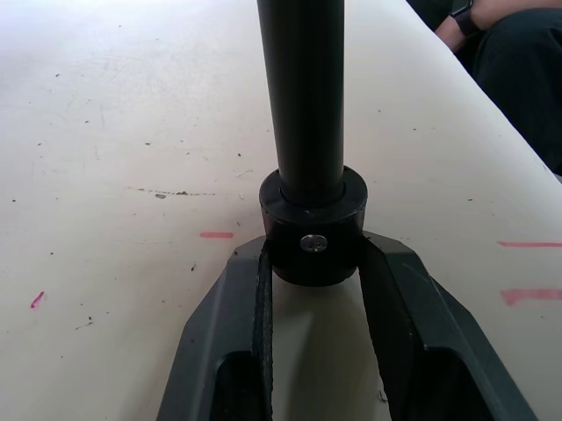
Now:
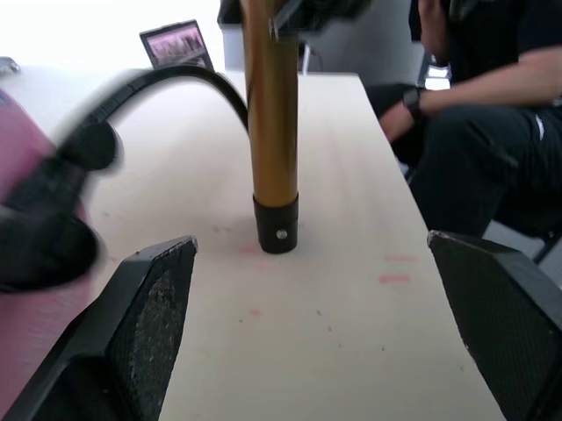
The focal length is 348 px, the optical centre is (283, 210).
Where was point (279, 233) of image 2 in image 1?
moved
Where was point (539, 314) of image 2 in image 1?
on the gripper
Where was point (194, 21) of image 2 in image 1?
out of view
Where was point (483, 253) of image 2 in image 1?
on the gripper
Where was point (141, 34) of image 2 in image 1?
out of view
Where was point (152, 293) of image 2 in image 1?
on the gripper
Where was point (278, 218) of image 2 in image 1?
moved
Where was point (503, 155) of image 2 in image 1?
out of view
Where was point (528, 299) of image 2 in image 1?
on the gripper
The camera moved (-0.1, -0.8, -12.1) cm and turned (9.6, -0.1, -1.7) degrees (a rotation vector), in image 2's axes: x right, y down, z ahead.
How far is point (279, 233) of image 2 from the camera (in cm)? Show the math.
Same point in image 1: it moved, so can't triangulate
Depth ≈ 22.7 cm
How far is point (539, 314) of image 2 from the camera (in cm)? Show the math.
Same point in image 1: it moves with the camera, so can't triangulate
Depth ≈ 6.0 cm
